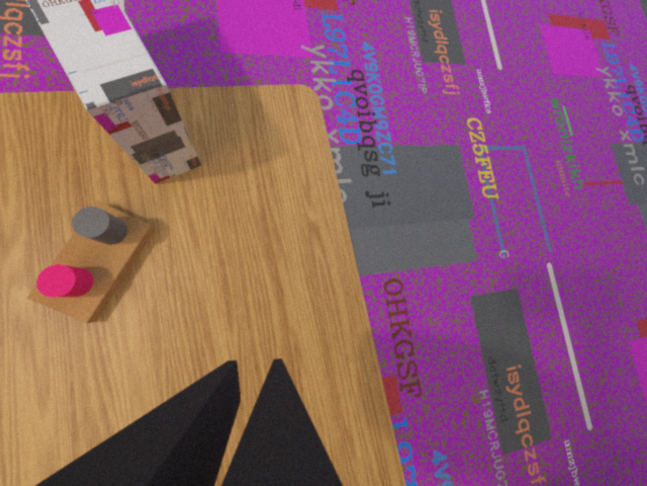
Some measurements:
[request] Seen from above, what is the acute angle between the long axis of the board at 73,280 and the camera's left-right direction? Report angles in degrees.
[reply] 65
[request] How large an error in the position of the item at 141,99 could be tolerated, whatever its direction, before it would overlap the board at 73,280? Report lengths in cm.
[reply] 3.0
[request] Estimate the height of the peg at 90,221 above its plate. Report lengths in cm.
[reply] 2.6
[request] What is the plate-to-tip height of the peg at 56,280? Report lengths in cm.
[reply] 2.0
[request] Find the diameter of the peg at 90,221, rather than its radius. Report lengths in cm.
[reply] 2.0
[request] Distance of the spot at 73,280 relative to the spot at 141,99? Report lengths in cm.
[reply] 11.5
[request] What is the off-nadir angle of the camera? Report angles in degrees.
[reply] 16
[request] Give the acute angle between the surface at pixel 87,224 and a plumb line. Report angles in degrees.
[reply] 90
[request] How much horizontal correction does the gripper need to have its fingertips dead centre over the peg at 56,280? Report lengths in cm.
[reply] 12.6
